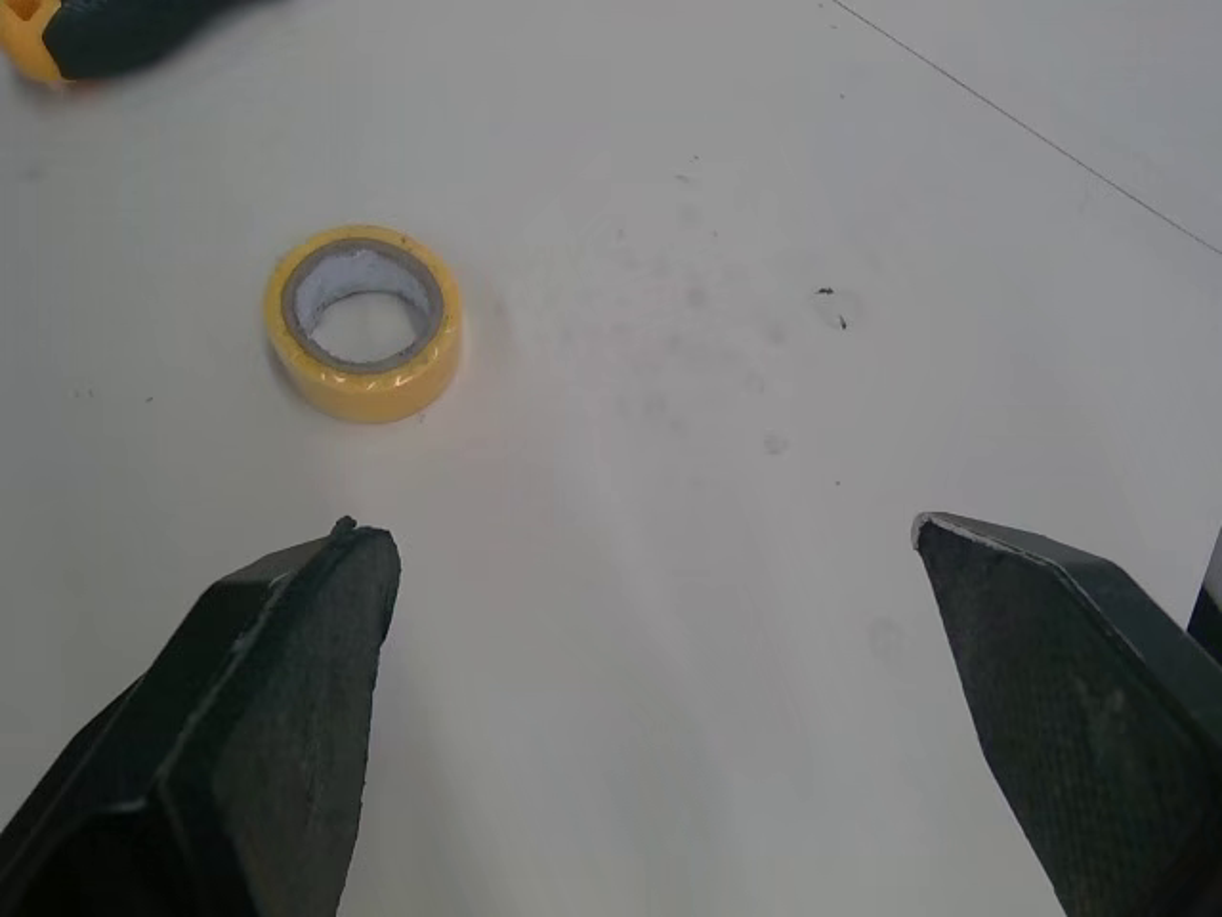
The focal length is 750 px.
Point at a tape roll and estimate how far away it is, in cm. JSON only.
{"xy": [365, 321], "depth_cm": 19.2}
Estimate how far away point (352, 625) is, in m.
0.08
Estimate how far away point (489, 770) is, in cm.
15.5
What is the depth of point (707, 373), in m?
0.21
